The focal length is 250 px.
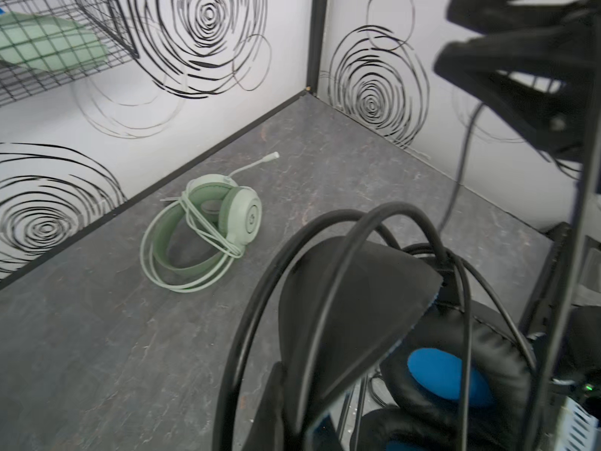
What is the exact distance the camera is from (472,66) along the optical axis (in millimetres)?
118

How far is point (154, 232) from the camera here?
45.7 cm

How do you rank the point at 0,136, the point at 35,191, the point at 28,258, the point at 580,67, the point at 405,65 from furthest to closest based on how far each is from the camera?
the point at 405,65, the point at 28,258, the point at 35,191, the point at 0,136, the point at 580,67

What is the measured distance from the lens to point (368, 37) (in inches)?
25.07

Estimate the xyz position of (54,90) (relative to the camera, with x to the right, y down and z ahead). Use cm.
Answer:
(-39.1, -20.0, 39.0)

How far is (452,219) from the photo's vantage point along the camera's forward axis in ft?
1.854

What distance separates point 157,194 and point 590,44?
2.067ft

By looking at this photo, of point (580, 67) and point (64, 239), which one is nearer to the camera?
point (580, 67)

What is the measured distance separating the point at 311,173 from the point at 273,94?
0.287m

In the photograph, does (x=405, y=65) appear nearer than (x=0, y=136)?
No

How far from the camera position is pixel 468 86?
5.05 inches

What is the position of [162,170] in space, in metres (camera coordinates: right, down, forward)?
(-0.334, -0.123, 0.600)

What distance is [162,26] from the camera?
44.9 centimetres

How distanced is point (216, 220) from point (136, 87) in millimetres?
283

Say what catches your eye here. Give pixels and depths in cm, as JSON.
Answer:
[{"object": "mint headset", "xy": [243, 218], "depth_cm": 43.4}]

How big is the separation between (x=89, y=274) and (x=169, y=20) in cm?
45.8

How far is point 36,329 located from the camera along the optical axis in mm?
403

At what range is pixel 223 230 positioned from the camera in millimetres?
433
